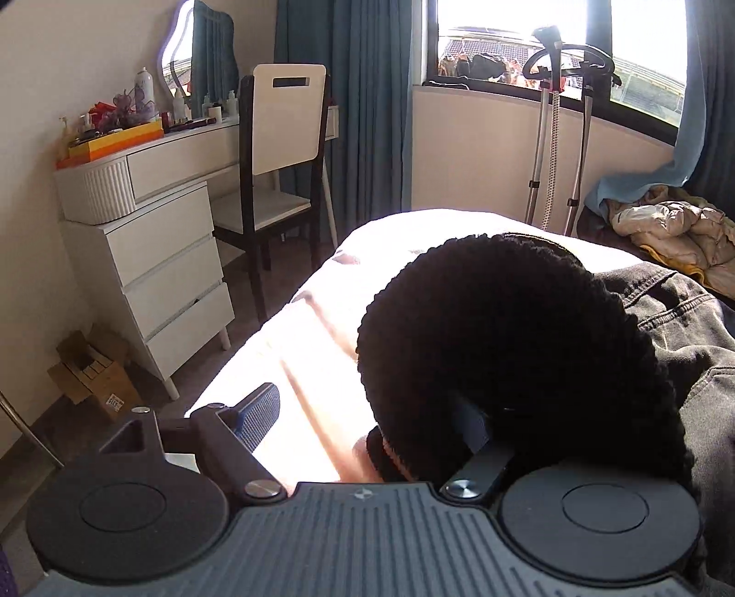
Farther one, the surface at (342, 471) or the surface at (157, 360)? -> surface at (157, 360)
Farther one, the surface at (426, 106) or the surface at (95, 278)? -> surface at (426, 106)
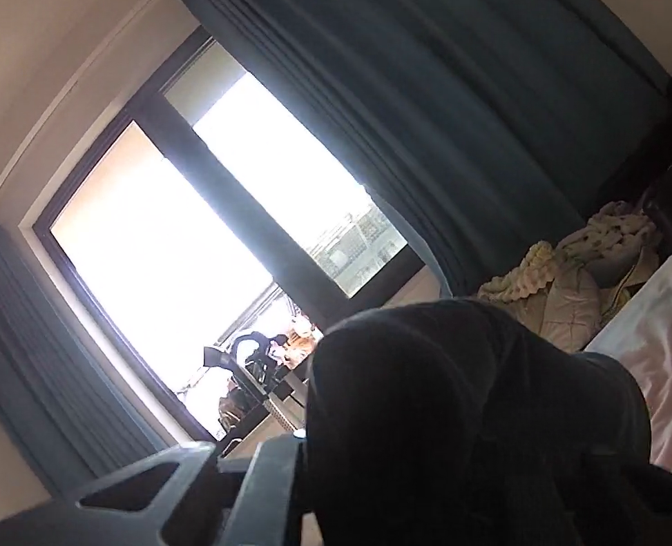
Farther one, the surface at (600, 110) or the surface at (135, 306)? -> surface at (135, 306)
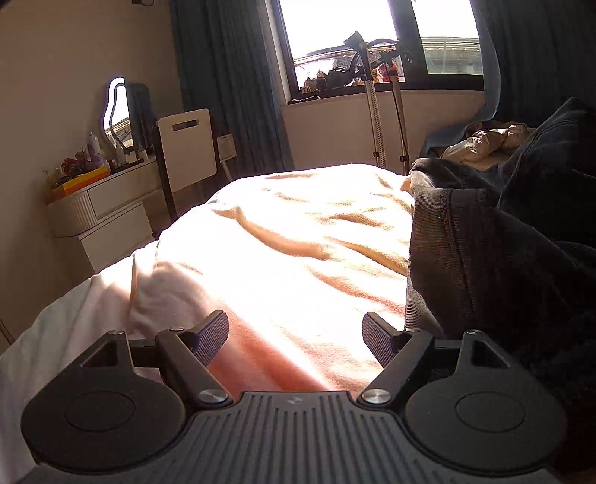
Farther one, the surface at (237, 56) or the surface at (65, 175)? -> surface at (237, 56)
